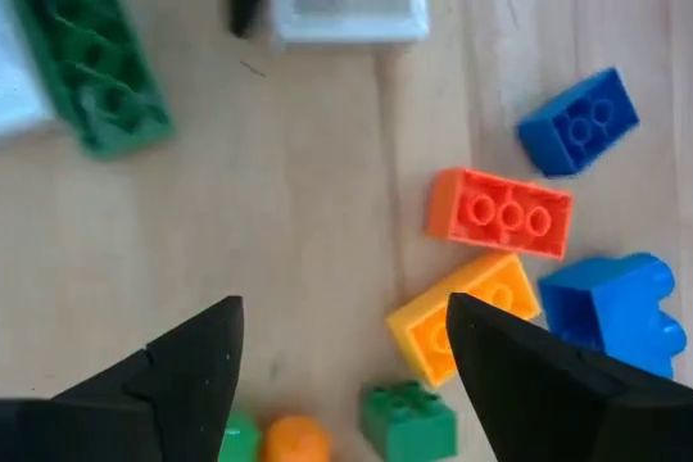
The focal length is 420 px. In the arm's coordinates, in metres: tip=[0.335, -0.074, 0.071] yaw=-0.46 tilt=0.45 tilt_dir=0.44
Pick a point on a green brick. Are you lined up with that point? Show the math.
Green brick: at (408, 421)
Where the gripper would land: (279, 279)
Offset right in the picture ≈ 0.046 m
Offset up in the picture ≈ -0.057 m
Picture right, in the arm's axes = (cos(yaw), sin(yaw)) = (cos(-0.46), sin(-0.46)) = (0.896, -0.444)
Picture up, in the arm's axes = (-sin(yaw), cos(yaw)) = (0.444, 0.896)
Move = offset right × picture right + offset up × picture up = 0.046 × (0.896, -0.444) + (-0.057) × (0.444, 0.896) = (0.016, -0.071) m
New position = tip + move = (0.335, -0.074) + (0.016, -0.071) = (0.351, -0.145) m
Length of the move = √(0.016² + (-0.071)²) = 0.073 m
Lined up (within 0.02 m)? 0.073 ≥ 0.02, so no
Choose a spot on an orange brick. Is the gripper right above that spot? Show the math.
Orange brick: at (494, 212)
Where the gripper would land: (279, 279)
Offset right in the picture ≈ 0.092 m
Offset up in the picture ≈ 0.029 m
Picture right, in the arm's axes = (cos(yaw), sin(yaw)) = (cos(-0.46), sin(-0.46)) = (0.896, -0.444)
Picture up, in the arm's axes = (-sin(yaw), cos(yaw)) = (0.444, 0.896)
Move = offset right × picture right + offset up × picture up = 0.092 × (0.896, -0.444) + 0.029 × (0.444, 0.896) = (0.095, -0.015) m
New position = tip + move = (0.335, -0.074) + (0.095, -0.015) = (0.430, -0.089) m
Length of the move = √(0.095² + (-0.015)²) = 0.096 m
Lined up (within 0.02 m)? 0.096 ≥ 0.02, so no
